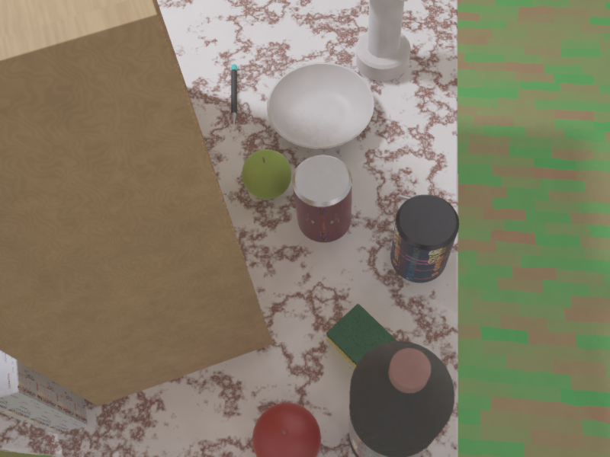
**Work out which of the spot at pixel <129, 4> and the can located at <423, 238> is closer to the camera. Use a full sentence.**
Comparing how far the spot at pixel <129, 4> and the can located at <423, 238> are from the camera, the nearer is the spot at pixel <129, 4>.

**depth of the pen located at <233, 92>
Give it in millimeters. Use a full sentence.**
The pen located at <233, 92> sits 975 mm from the camera.

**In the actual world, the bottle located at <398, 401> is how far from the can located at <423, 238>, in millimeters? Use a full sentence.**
The real-world distance between the bottle located at <398, 401> and the can located at <423, 238> is approximately 283 mm.

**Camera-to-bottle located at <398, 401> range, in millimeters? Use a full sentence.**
The bottle located at <398, 401> has a depth from the camera of 488 mm.

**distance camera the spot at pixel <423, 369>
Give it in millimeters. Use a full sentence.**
The camera sees the spot at pixel <423, 369> at a depth of 466 mm.

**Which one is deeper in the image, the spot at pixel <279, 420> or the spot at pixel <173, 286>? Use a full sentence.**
For the spot at pixel <173, 286> versus the spot at pixel <279, 420>, the deeper object is the spot at pixel <279, 420>.

